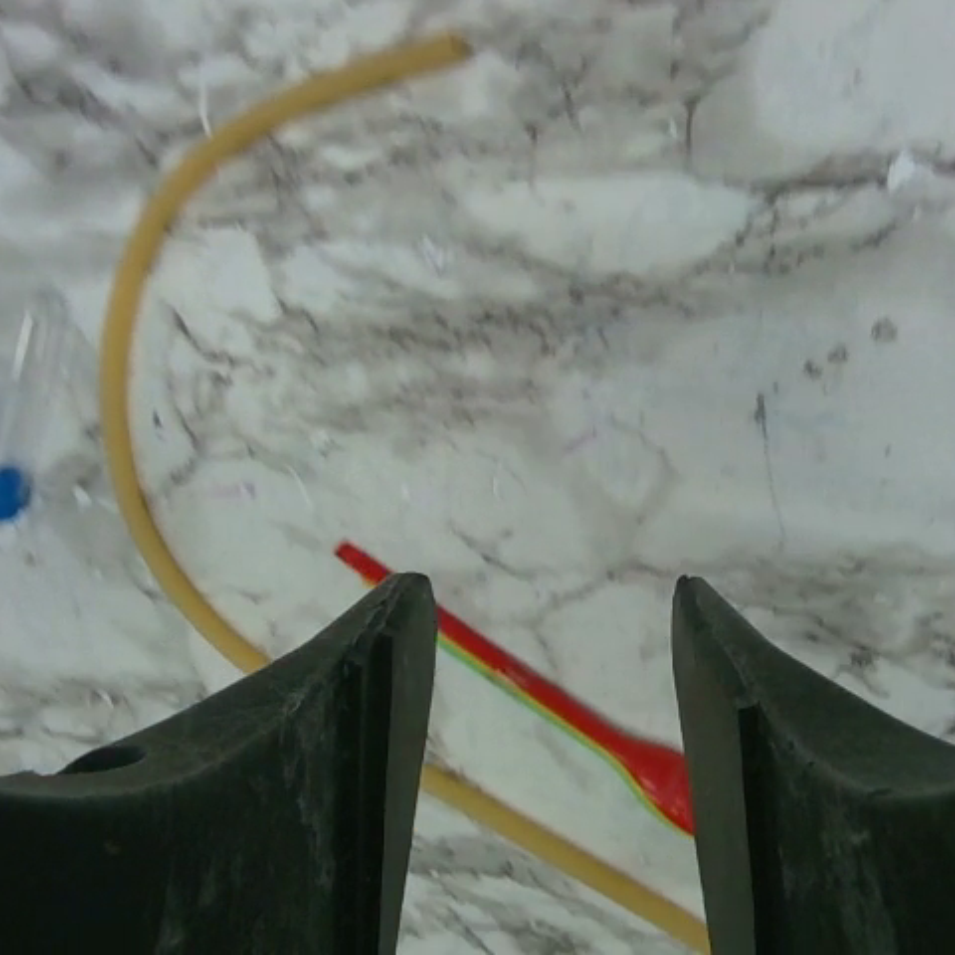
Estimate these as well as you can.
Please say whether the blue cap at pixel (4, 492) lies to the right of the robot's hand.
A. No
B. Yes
A.
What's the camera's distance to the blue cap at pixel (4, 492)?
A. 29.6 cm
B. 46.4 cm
A.
